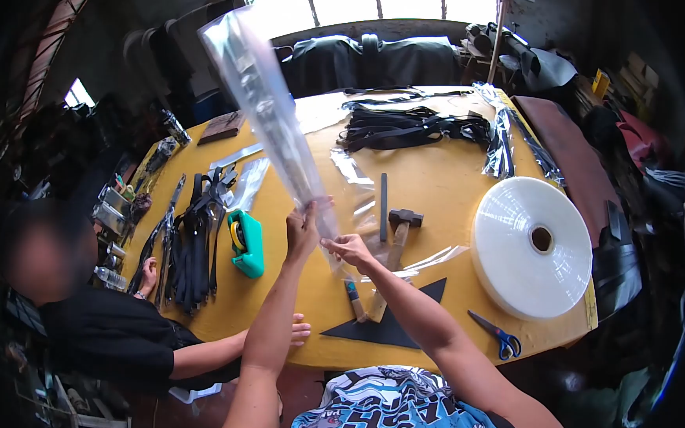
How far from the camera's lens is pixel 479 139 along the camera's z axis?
0.86 m

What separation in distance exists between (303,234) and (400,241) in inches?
13.02

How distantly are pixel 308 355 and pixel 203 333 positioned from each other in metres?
0.38

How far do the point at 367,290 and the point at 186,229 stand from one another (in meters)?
0.77

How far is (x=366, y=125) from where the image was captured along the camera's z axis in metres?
0.95

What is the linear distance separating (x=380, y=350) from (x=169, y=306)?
0.77 meters

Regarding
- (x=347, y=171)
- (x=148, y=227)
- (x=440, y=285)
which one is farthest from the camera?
(x=148, y=227)

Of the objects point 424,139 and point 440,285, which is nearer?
point 440,285

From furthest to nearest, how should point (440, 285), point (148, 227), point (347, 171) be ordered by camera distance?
1. point (148, 227)
2. point (347, 171)
3. point (440, 285)

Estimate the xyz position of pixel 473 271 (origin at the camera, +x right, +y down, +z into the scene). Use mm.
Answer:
(371, 160, 597)

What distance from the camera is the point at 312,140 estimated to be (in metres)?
1.04

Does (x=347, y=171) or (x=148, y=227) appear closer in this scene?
(x=347, y=171)

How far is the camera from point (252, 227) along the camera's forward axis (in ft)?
2.46

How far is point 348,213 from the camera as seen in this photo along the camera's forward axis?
0.77m

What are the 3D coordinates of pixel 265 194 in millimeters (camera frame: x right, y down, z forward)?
(-347, -90, 1061)

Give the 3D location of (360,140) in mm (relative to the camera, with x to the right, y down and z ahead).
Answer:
(71, -287, 919)

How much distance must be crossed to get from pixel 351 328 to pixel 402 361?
163 mm

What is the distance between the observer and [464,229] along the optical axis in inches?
26.73

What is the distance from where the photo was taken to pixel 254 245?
28.59 inches

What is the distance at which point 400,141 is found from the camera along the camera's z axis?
2.952 ft

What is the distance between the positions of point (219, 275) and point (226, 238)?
0.487 ft

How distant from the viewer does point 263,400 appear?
9.44 inches
